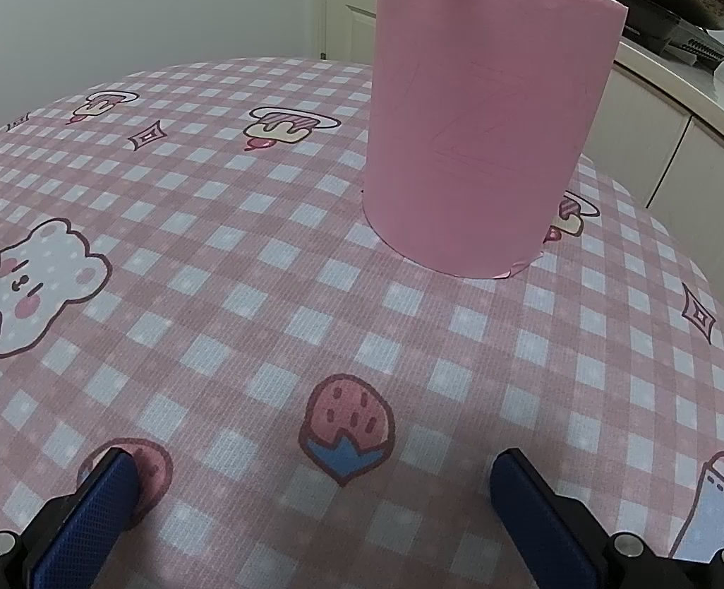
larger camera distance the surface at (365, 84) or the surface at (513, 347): The surface at (365, 84)
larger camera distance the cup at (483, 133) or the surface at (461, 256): The surface at (461, 256)
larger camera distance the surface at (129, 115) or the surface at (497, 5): The surface at (129, 115)
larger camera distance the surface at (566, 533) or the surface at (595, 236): The surface at (595, 236)
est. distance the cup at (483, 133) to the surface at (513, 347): 69 millimetres
